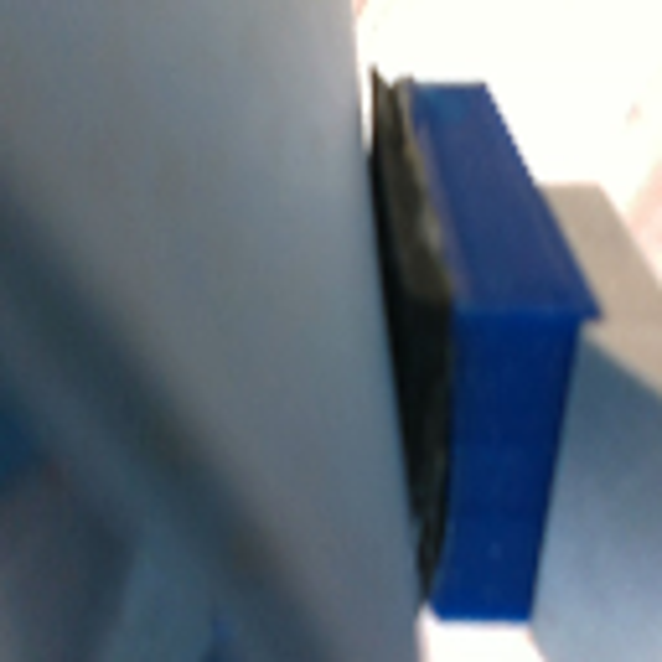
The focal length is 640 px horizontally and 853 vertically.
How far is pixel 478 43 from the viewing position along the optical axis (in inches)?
9.85

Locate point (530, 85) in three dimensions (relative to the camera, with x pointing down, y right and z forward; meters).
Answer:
(-0.073, 0.079, 0.257)

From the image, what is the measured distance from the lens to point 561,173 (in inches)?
10.68

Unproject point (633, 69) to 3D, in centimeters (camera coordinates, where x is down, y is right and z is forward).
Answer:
(-7.7, 11.9, 25.5)

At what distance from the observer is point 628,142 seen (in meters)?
0.27

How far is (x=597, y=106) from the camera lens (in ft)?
0.85

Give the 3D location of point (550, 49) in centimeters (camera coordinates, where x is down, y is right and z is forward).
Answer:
(-8.2, 8.5, 25.1)

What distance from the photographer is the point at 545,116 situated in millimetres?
262

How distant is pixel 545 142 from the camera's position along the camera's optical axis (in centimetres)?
26.6

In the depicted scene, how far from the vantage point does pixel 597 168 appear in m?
0.27

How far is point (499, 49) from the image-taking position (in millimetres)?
251

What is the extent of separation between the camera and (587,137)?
0.870 feet
